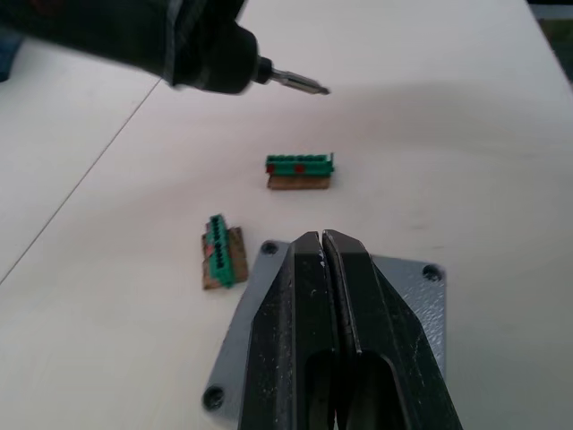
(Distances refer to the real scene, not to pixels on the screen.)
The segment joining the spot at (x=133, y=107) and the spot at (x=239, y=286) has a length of 0.235m.
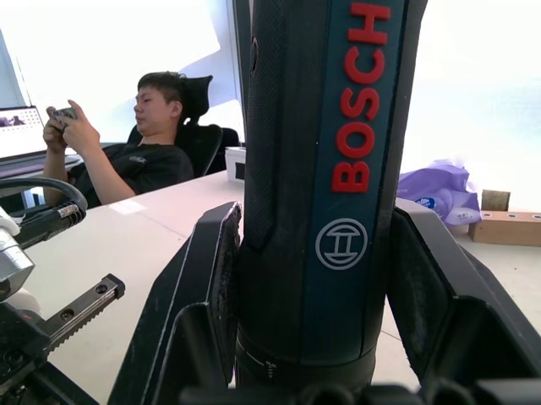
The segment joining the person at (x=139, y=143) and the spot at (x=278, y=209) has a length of 1.108m.
